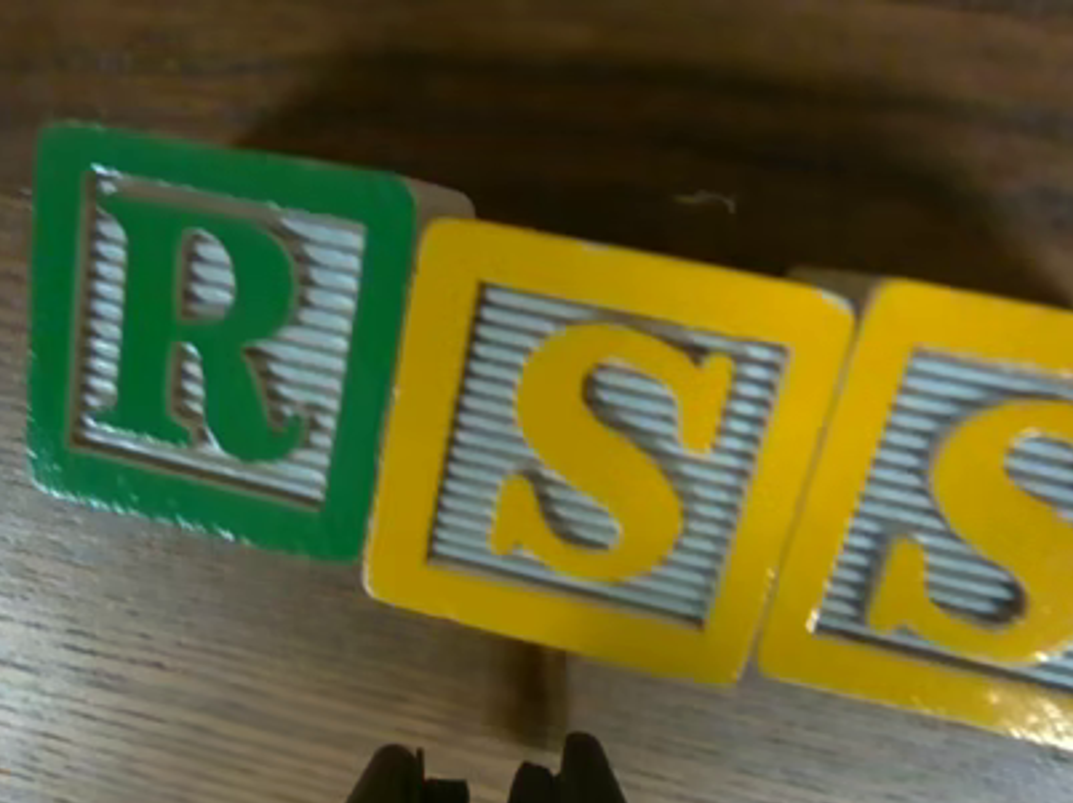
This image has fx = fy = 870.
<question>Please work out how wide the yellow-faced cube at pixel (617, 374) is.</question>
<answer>31mm</answer>
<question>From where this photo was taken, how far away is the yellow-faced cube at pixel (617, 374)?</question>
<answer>64mm</answer>
